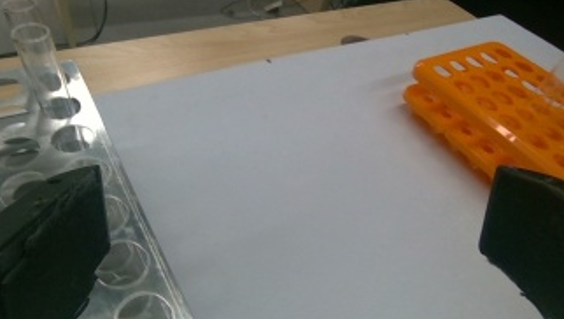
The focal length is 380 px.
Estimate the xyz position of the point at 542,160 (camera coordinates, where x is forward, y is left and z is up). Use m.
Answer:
(0.274, -0.178, -0.001)

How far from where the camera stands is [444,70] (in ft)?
1.117

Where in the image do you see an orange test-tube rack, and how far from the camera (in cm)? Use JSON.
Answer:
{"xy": [514, 111], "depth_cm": 31.0}

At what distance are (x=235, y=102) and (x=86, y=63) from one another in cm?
15.5

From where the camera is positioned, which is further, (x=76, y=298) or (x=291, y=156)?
(x=291, y=156)

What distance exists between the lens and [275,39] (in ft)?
1.479

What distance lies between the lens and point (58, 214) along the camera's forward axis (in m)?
0.066

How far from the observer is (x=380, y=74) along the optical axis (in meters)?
0.402

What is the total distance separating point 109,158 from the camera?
16.6 cm

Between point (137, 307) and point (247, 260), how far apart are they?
106mm

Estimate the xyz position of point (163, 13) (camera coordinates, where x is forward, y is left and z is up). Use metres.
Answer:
(1.720, 0.542, 0.669)

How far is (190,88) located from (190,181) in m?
0.104

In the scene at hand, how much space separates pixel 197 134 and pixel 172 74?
10.8 cm

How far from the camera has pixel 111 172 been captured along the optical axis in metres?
0.162

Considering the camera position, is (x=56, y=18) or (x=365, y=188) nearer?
(x=365, y=188)

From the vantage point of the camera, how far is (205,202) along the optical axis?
9.82 inches

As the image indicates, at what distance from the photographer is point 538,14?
3.525 feet

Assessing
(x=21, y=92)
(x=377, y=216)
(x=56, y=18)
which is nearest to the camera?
(x=21, y=92)
